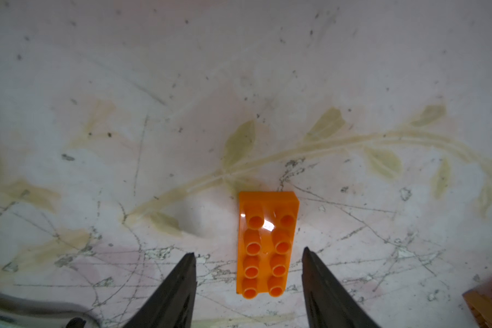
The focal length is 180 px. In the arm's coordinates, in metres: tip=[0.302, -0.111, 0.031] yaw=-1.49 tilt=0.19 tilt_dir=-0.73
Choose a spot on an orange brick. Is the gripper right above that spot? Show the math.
Orange brick: pixel (267, 210)
Spot straight below the gripper: (249, 256)
Gap right in the image ≈ 0.010 m
Gap up in the image ≈ 0.025 m
Image right, in the arm's axes = (cos(yaw), sin(yaw)) = (cos(-1.49), sin(-1.49)) = (0.081, -0.997)
Image up, in the arm's axes = (-sin(yaw), cos(yaw)) = (0.997, 0.081)
Move = gap right * image right + gap up * image up = 0.010 * (0.081, -0.997) + 0.025 * (0.997, 0.081) = (0.026, -0.008) m
Goal = tip + move = (0.302, -0.111) + (0.026, -0.008) = (0.328, -0.119) m
Length of the move = sqrt(0.026^2 + (-0.008)^2) = 0.027 m
Lined up (within 0.02 m)? 0.027 >= 0.02, so no
